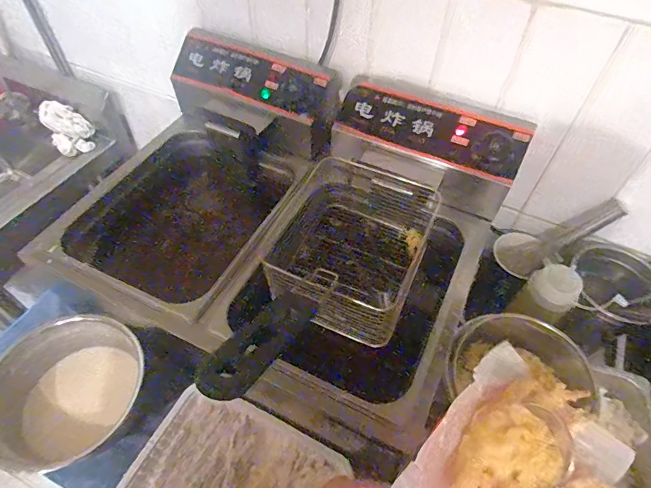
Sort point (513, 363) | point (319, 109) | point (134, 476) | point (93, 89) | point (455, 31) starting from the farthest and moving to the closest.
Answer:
point (93, 89), point (319, 109), point (455, 31), point (134, 476), point (513, 363)

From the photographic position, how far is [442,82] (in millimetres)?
615

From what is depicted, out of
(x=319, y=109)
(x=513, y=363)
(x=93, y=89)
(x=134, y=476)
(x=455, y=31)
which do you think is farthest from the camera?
(x=93, y=89)

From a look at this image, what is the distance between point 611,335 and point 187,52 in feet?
2.647

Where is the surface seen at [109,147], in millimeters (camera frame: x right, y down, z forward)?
(-528, -237, 1019)

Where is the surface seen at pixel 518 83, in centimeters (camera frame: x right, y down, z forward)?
(26.4, -21.9, 56.7)

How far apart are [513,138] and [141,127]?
87.9 cm

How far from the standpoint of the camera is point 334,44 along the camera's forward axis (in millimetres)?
631

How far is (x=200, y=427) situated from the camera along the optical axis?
56.6cm

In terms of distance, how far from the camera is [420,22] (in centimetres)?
58.8

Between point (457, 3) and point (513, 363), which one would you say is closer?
point (513, 363)

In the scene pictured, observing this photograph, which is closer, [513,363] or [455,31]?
[513,363]

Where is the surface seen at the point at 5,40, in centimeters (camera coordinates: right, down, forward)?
(-87.1, -55.4, 114.0)

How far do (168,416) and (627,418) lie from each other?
2.093 feet

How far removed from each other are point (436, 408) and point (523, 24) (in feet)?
1.676

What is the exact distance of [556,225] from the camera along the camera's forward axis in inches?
26.45

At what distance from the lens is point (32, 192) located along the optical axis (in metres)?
0.919

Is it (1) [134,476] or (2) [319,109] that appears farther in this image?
(2) [319,109]

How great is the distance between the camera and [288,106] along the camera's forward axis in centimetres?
66.5

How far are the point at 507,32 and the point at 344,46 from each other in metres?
0.227

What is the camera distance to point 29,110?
1.081m

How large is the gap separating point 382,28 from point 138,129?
708 mm

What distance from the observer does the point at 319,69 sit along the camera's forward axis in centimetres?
65.0
